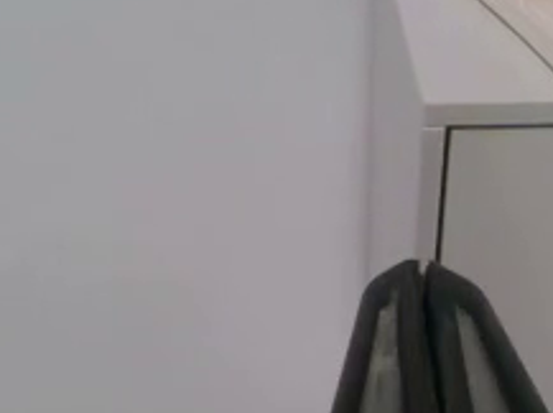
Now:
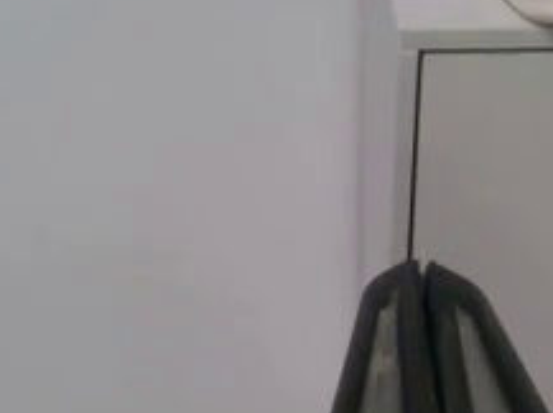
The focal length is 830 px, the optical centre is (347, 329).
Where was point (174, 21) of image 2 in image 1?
[162, 59]
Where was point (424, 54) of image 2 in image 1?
[452, 130]
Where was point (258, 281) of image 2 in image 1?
[256, 333]
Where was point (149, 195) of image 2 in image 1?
[136, 244]
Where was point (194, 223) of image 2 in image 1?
[186, 273]
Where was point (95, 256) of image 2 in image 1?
[78, 308]
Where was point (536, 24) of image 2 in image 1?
out of view
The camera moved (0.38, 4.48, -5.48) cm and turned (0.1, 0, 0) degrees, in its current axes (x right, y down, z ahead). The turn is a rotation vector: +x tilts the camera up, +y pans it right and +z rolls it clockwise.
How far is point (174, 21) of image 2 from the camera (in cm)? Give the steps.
Match in image 1: (162, 59)
Lens distortion: small
Corrected for the turn = (162, 59) rotated by (-0.1, 0, 0) degrees = (162, 61)
Shift in y = 61 - 21 = 40 px
Pixels from centre = 61 - 329 = -268 px
Depth = (focal length * move down - pixels from centre * move ahead) / shift = (830 * 4.48 - (-268) * (-5.48)) / 40 = (3718.4 - 1468.64) / 40 = 2249.76 / 40 = 56.2 cm
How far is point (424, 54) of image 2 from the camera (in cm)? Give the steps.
Match in image 1: (452, 130)
Lens distortion: small
Corrected for the turn = (452, 130) rotated by (-0.1, 0, 0) degrees = (452, 132)
Shift in y = 132 - 54 = 78 px
Pixels from centre = 132 - 329 = -197 px
Depth = (focal length * move down - pixels from centre * move ahead) / shift = (830 * 4.48 - (-197) * (-5.48)) / 78 = (3718.4 - 1079.56) / 78 = 2638.84 / 78 = 33.8 cm
